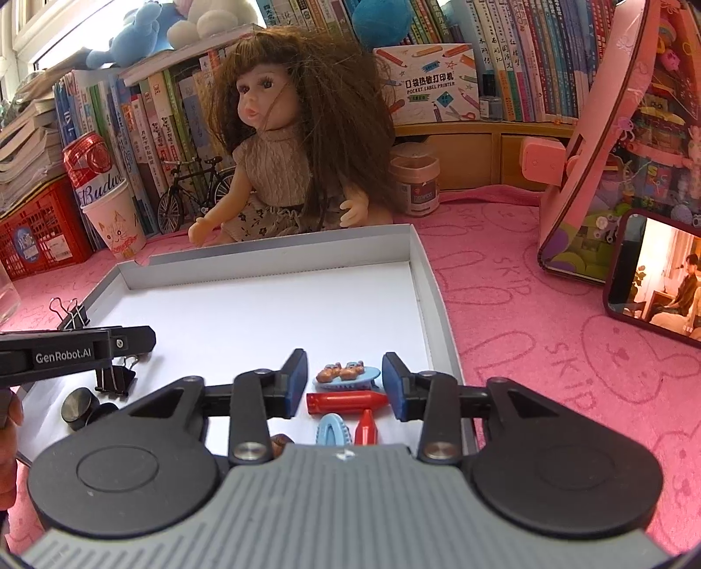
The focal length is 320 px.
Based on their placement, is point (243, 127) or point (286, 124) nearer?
point (286, 124)

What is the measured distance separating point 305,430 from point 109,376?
14.9 centimetres

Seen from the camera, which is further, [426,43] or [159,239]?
[159,239]

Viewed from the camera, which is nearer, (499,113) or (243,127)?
(243,127)

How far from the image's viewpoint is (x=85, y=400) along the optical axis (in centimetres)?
16.4

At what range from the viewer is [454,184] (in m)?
0.369

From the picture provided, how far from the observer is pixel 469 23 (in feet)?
0.927

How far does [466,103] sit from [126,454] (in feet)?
1.356

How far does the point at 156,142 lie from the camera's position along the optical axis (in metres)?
0.387

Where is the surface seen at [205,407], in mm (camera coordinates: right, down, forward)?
(-40, 37, 82)

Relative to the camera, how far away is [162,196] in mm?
416

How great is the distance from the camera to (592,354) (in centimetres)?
16.1

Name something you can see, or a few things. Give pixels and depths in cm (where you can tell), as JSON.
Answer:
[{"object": "smaller blue clip", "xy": [332, 430], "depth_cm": 14.7}, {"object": "pink toy house", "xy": [631, 145]}, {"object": "phone", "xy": [657, 285]}]

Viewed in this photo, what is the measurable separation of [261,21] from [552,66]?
0.403m

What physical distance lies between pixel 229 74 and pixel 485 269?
0.963ft

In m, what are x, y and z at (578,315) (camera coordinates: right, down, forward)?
(0.166, 0.026, 0.190)

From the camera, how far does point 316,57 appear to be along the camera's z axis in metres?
0.229

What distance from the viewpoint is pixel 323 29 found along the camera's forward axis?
330mm
